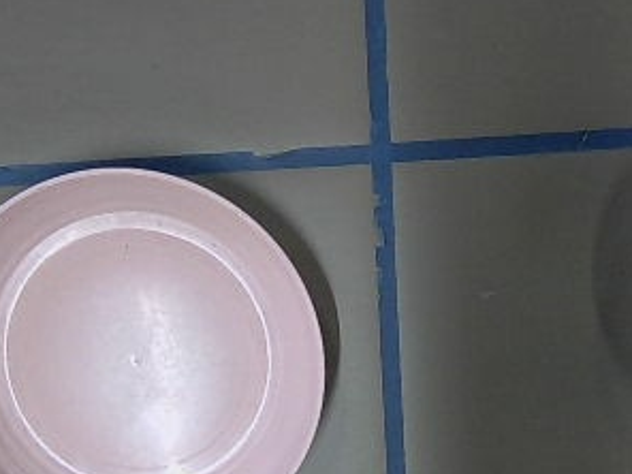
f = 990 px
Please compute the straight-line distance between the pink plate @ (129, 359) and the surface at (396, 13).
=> 0.223 metres
